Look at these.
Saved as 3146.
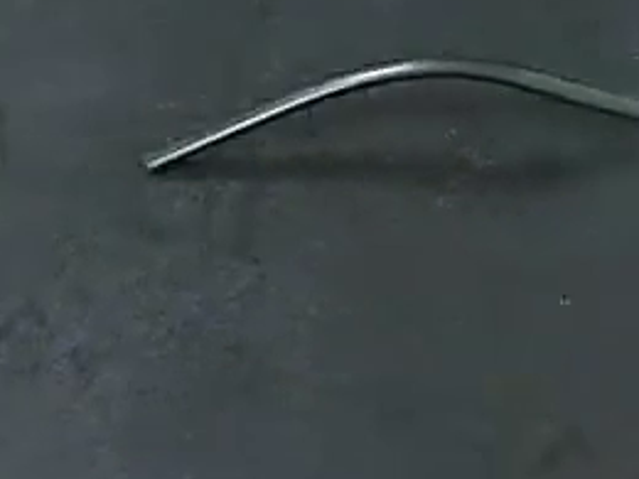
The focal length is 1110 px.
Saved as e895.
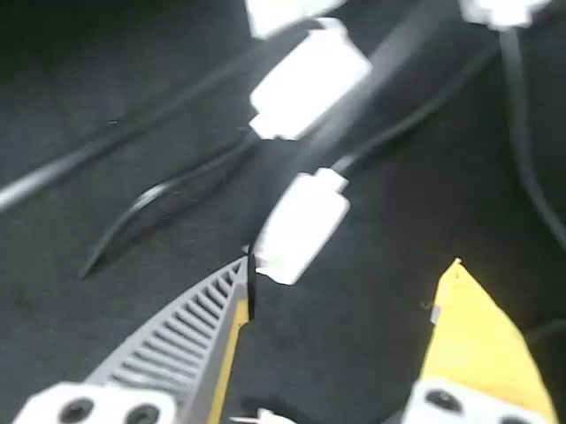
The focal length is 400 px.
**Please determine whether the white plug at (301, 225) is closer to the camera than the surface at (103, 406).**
no

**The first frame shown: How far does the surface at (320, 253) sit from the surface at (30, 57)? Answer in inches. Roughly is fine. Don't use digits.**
three inches

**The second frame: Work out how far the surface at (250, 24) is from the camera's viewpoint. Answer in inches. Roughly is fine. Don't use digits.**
eight inches

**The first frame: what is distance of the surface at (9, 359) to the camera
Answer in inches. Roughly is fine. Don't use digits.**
nine inches

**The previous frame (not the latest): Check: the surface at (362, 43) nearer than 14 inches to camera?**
yes

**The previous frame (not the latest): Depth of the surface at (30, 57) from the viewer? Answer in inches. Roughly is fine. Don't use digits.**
ten inches

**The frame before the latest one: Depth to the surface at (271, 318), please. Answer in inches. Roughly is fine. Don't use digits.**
nine inches

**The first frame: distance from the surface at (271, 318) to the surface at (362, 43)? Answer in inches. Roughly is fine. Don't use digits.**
three inches

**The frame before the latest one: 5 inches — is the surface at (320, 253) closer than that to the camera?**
no

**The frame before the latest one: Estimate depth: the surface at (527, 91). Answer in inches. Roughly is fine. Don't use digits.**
ten inches

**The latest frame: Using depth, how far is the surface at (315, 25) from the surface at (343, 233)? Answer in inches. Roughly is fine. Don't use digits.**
four inches

